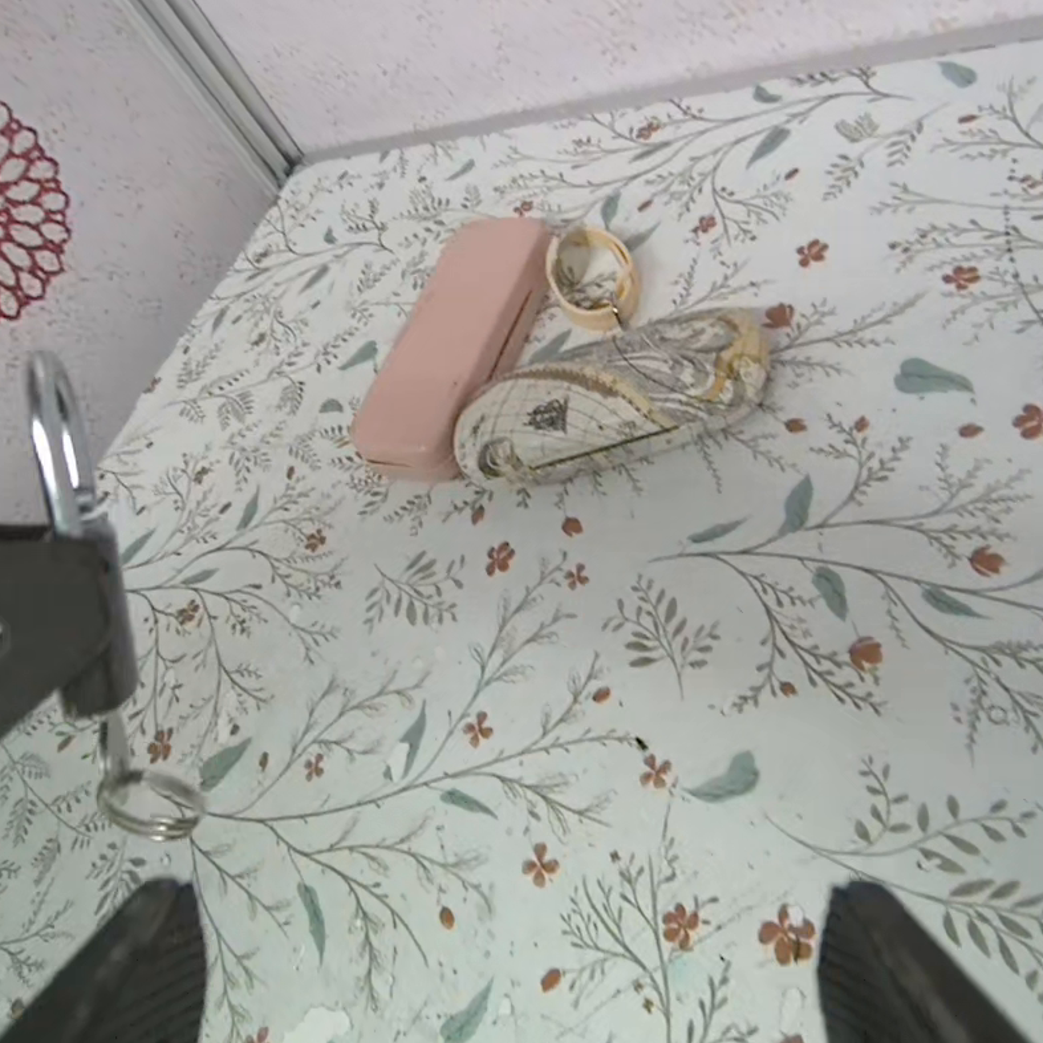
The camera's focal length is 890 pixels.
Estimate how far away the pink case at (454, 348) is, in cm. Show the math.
True size ≈ 16.7 cm
Edges: (392, 474), (520, 218)
Size in pixels = sqrt((520 - 392)^2 + (474 - 218)^2) = 286 px
Depth = focal length * true size / size in pixels = 890 * 16.7 / 286 = 52.0 cm
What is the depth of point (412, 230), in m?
0.649
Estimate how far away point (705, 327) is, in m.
0.408
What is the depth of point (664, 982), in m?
0.295
